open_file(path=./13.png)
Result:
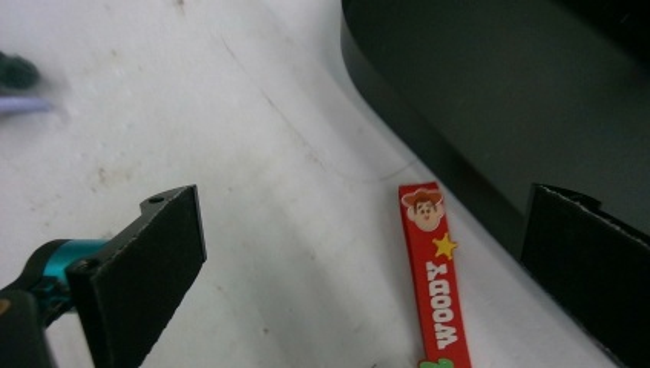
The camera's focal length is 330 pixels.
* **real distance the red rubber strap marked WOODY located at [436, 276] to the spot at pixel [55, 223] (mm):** 171
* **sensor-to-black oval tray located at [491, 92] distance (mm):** 171
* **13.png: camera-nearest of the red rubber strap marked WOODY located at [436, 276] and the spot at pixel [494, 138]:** red rubber strap marked WOODY located at [436, 276]
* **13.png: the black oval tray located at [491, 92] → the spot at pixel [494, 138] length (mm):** 27
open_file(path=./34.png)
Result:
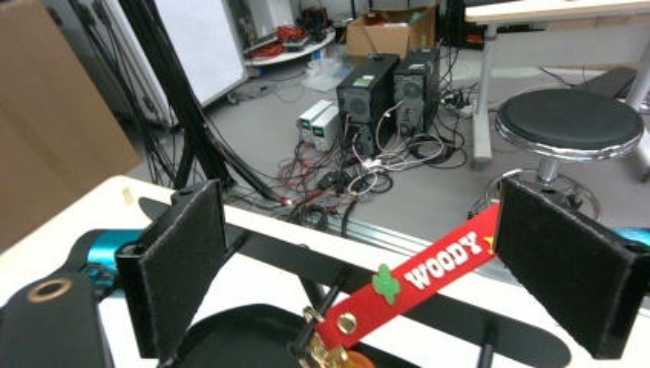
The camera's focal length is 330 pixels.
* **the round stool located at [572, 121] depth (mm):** 818
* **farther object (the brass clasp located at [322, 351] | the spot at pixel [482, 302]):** spot at pixel [482, 302]
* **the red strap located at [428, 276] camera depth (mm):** 130
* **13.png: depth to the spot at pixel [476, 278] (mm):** 141
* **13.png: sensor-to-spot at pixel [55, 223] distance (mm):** 153
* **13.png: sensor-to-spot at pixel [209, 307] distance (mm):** 139
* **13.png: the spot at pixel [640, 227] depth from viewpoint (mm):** 145
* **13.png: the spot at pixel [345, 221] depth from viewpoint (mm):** 150
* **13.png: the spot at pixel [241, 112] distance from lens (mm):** 171
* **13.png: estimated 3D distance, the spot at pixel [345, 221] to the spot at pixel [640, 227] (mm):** 129
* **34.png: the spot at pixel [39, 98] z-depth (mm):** 1469
